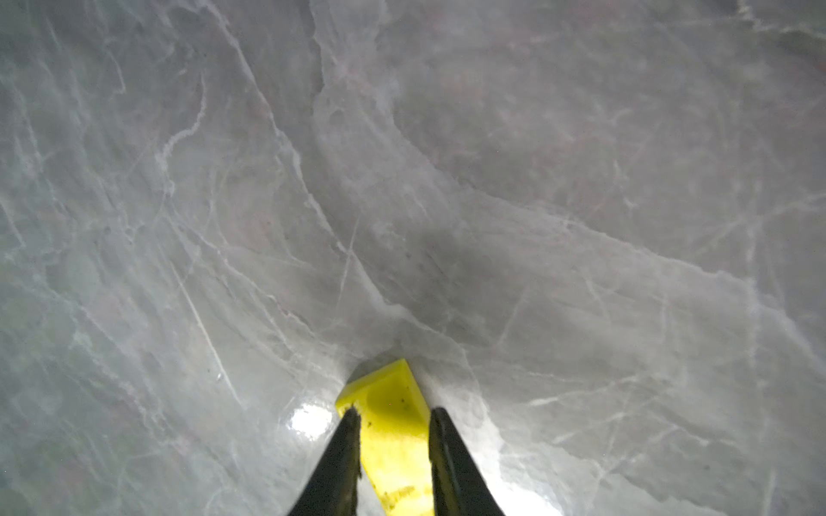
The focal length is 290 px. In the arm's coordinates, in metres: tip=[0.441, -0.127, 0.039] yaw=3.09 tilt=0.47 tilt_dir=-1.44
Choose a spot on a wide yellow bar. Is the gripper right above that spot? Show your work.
Wide yellow bar: at (385, 396)
Going straight down, the gripper lands at: (402, 408)
Gap right in the image ≈ -0.005 m
Gap up in the image ≈ 0.004 m
Image right, in the arm's axes = (cos(yaw), sin(yaw)) = (cos(3.09), sin(3.09)) = (-0.999, 0.052)
Image up, in the arm's axes = (-sin(yaw), cos(yaw)) = (-0.052, -0.999)
Move = gap right × image right + gap up × image up = -0.005 × (-0.999, 0.052) + 0.004 × (-0.052, -0.999) = (0.005, -0.004) m
Target = tip + move = (0.441, -0.127) + (0.005, -0.004) = (0.446, -0.131) m
Distance to move = √(0.005² + (-0.004)²) = 0.006 m
Lined up (within 0.02 m)? 0.006 < 0.02, so yes
